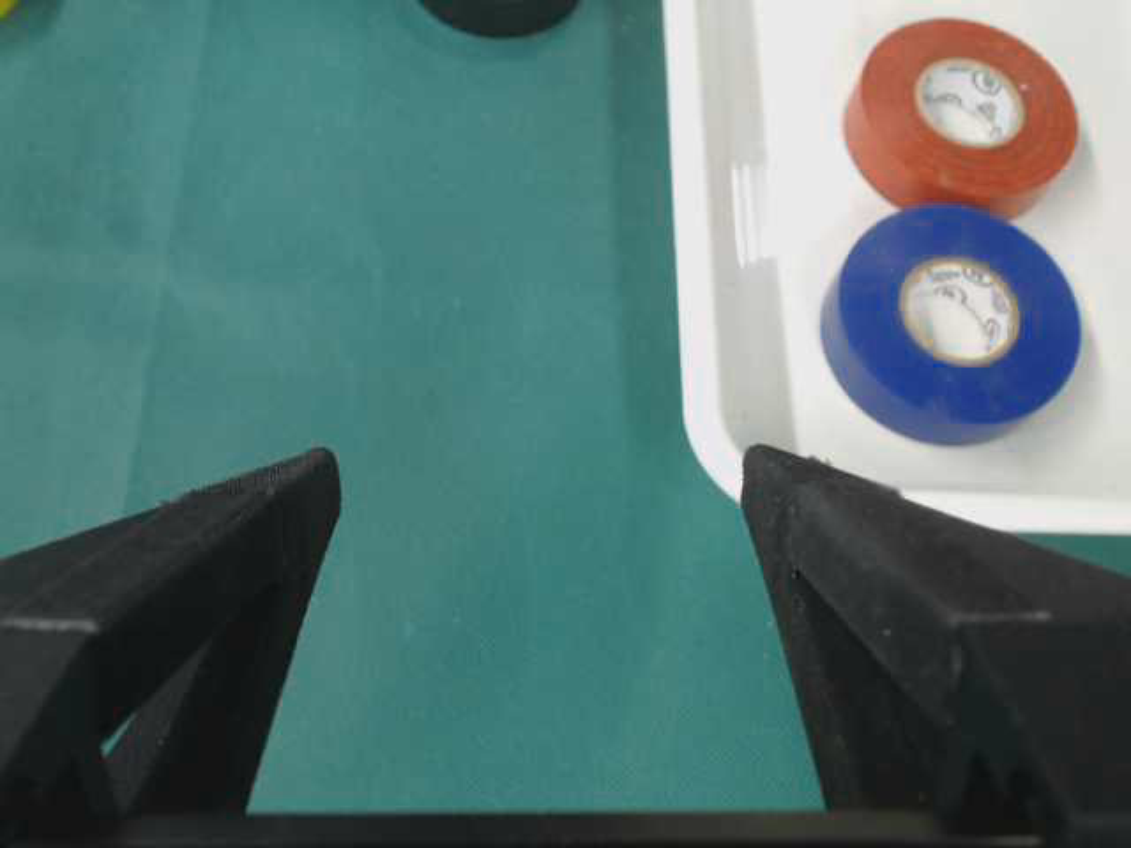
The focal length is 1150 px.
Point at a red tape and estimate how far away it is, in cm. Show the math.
Pixel: (964, 110)
Opposite edges: (849, 104), (1076, 127)
Size in pixels = sqrt((1076 - 849)**2 + (127 - 104)**2) = 228 px
Real size ~ 7.4 cm
Depth = focal length * real size / size in pixels = 1150 * 7.4 / 228 = 37.3 cm
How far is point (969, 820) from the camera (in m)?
0.09
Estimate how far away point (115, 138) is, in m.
0.36
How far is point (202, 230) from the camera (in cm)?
35.4
